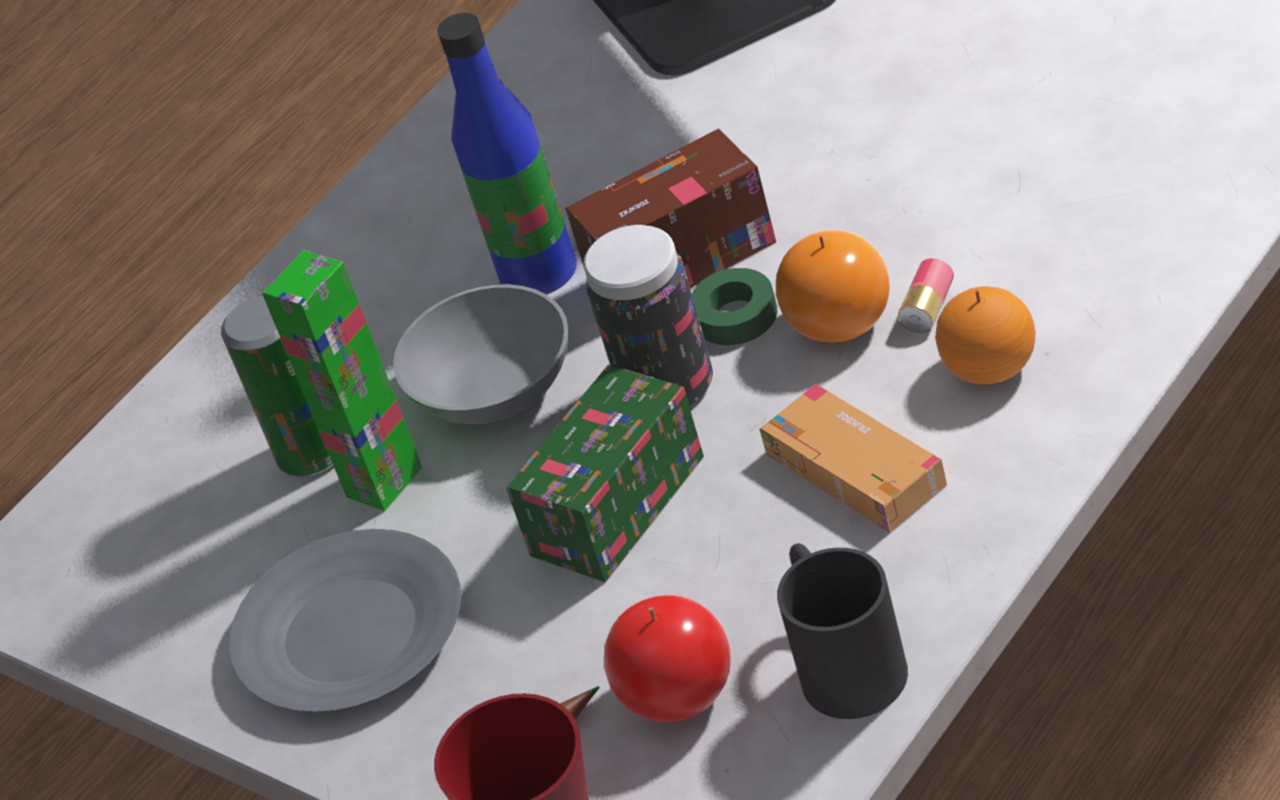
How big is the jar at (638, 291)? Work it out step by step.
Physical span ≈ 10.9 cm
Endpoints: (621, 228), (664, 380)
Span in the image = √((664 - 621)² + (380 - 228)²) = 158 px
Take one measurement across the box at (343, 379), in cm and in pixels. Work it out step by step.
Physical span ≈ 5.7 cm
Endpoints: (304, 396), (382, 364)
Span in the image = √((382 - 304)² + (396 - 364)²) = 84 px
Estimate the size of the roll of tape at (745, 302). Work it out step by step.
Physical span ≈ 5.6 cm
Endpoints: (698, 316), (774, 295)
Span in the image = √((774 - 698)² + (316 - 295)²) = 79 px
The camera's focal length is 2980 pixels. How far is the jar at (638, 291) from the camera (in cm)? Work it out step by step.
Depth = focal length · physical span / span in the image = 2980 · 10.9 / 158 = 205.6 cm
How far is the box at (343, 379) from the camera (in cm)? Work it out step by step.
Depth = focal length · physical span / span in the image = 2980 · 5.7 / 84 = 202.2 cm
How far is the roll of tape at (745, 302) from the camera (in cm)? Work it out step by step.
Depth = focal length · physical span / span in the image = 2980 · 5.6 / 79 = 211.2 cm
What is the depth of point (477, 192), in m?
2.145
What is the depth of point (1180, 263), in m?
2.080
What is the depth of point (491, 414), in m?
2.076
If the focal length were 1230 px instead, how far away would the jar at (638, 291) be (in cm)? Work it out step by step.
Depth = focal length · physical span / span in the image = 1230 · 10.9 / 158 = 84.9 cm
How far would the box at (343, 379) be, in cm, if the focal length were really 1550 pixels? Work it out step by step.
Depth = focal length · physical span / span in the image = 1550 · 5.7 / 84 = 105.2 cm
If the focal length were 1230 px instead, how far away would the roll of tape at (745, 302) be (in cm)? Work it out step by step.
Depth = focal length · physical span / span in the image = 1230 · 5.6 / 79 = 87.2 cm
